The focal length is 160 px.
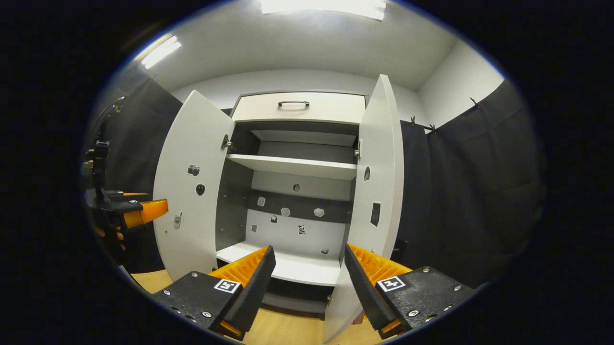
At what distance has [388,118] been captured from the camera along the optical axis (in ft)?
0.624

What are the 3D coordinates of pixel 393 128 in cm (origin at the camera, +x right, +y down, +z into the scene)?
(11.5, -7.3, 17.6)

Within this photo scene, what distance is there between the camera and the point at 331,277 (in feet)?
1.414

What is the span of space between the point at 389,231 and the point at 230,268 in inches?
6.59

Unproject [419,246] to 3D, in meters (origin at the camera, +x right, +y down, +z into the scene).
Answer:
(0.682, 0.485, 0.656)

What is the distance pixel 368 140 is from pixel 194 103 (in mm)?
465

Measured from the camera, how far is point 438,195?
676 mm

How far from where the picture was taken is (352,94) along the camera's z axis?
18.35 inches

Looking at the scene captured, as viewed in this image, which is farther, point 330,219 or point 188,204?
point 330,219

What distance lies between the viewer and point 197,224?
362 millimetres

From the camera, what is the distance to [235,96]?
157.0 centimetres

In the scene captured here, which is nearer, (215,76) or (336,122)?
(336,122)

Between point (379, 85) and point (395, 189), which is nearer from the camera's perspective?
point (395, 189)

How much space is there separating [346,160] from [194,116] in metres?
0.599

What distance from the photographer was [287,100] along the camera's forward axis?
0.486 metres

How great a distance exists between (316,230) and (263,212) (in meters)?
0.271

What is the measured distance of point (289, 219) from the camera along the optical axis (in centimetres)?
68.2

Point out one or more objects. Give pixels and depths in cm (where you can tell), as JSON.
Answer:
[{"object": "wooden floor", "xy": [283, 330]}, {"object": "dark handle", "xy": [292, 103], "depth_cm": 48.0}]
